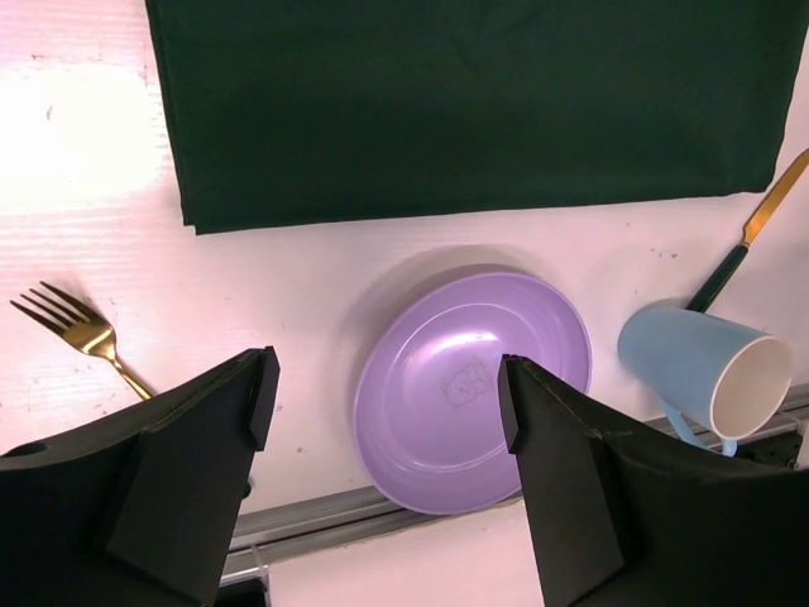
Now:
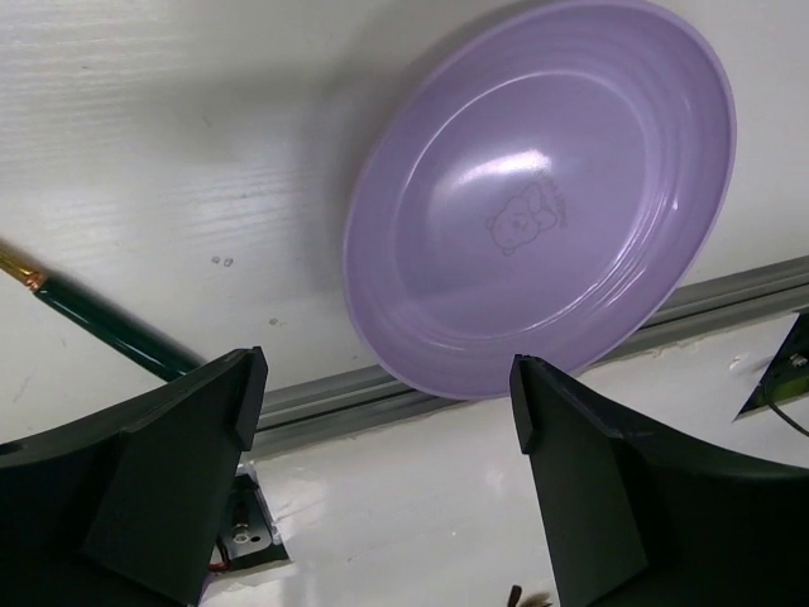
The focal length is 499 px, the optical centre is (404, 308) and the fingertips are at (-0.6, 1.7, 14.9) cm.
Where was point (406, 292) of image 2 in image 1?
[390, 433]
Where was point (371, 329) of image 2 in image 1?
[367, 456]
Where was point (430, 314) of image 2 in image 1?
[406, 449]
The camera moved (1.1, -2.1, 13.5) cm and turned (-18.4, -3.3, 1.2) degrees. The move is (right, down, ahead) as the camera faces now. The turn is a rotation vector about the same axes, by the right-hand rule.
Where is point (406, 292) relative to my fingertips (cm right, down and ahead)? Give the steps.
In image 1: (390, 433)
Lens distortion: small
Without the rotation = (390, 433) rotated by (18.4, 3.3, -1.2) degrees = (420, 270)
Parallax in y = 270 - 292 = -22 px
Pixels from centre = 270 - 308 = -38 px
Depth = (focal length * move down - pixels from centre * move ahead) / parallax = (499 * (-2.1) - (-38) * 13.5) / (-22) = (-1047.9 - (-513)) / (-22) = -534.9 / (-22) = 24.3 cm
Right of the camera = (x - centre x) * depth / focal length = (406 - 404) * 24.3 / 499 = 0.1 cm
Down from the camera = (y - centre y) * depth / focal length = (292 - 308) * 24.3 / 499 = -0.8 cm
From the fingertips = (right, down, depth) - fingertips = (0.1, -0.8, 24.3) - (-0.6, 1.7, 14.9) = (0.7, -2.5, 9.4) cm
Between the fingers? no
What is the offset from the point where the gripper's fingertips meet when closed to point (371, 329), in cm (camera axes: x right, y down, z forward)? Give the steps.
In image 1: (367, 456)
Lens distortion: small
Without the rotation = (367, 456) rotated by (18.4, 3.3, -1.2) degrees = (398, 292)
Parallax in y = 292 - 329 = -37 px
Pixels from centre = 292 - 308 = -16 px
Depth = (focal length * move down - pixels from centre * move ahead) / parallax = (499 * (-2.1) - (-16) * 13.5) / (-37) = (-1047.9 - (-216)) / (-37) = -831.9 / (-37) = 22.5 cm
Right of the camera = (x - centre x) * depth / focal length = (371 - 404) * 22.5 / 499 = -1.5 cm
Down from the camera = (y - centre y) * depth / focal length = (329 - 308) * 22.5 / 499 = 0.9 cm
From the fingertips = (right, down, depth) - fingertips = (-1.5, 0.9, 22.5) - (-0.6, 1.7, 14.9) = (-0.9, -0.8, 7.6) cm
Between the fingers? no
